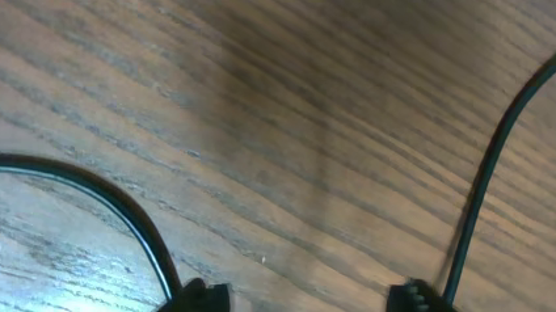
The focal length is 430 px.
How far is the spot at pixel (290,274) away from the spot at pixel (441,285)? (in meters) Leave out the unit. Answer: 0.07
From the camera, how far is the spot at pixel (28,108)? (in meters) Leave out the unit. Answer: 0.14
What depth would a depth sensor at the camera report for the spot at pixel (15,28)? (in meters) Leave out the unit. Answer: 0.14
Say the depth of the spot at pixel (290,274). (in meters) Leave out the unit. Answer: 0.17
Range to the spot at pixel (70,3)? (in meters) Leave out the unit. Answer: 0.14
